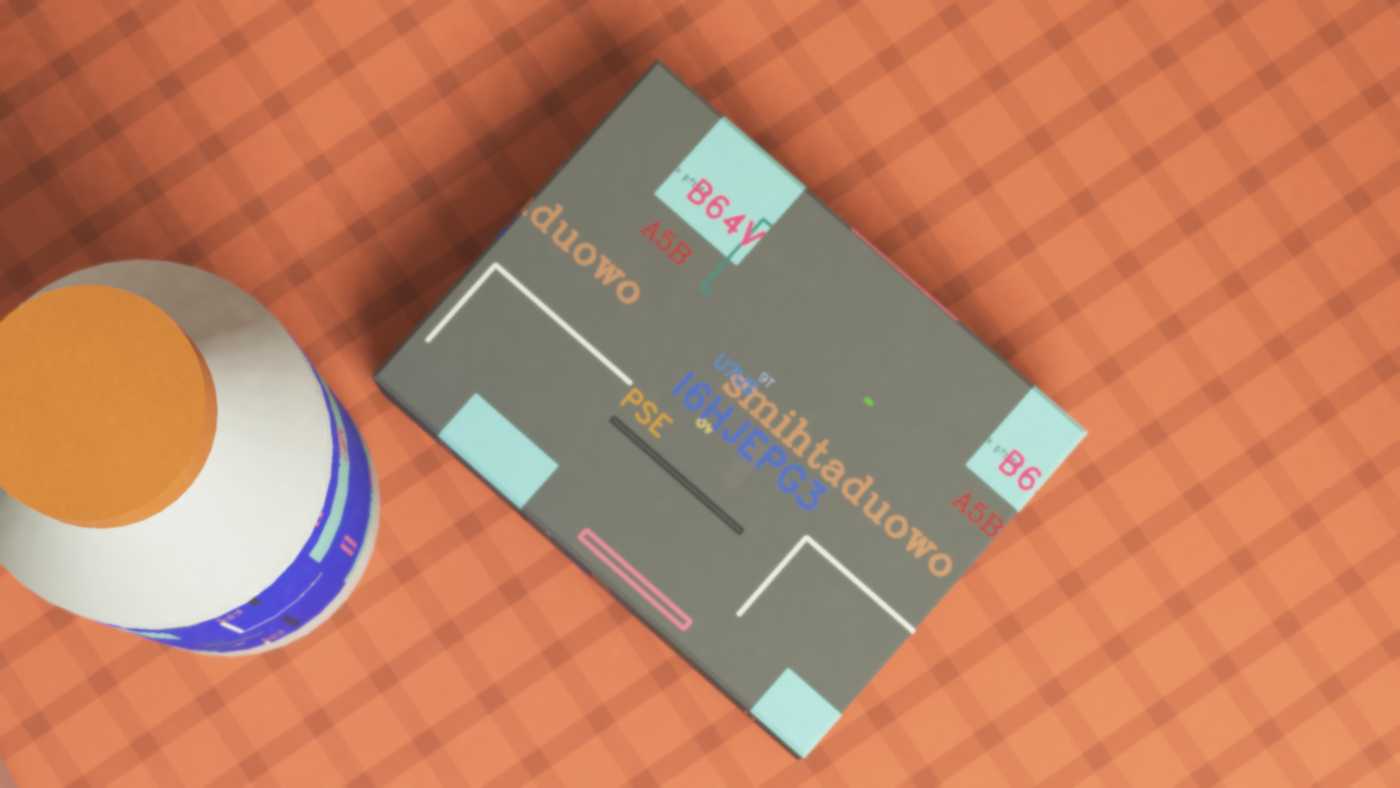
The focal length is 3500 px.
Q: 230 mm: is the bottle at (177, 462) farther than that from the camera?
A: Yep
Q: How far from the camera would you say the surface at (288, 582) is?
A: 514 mm
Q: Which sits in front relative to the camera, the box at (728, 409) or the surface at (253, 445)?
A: The surface at (253, 445)
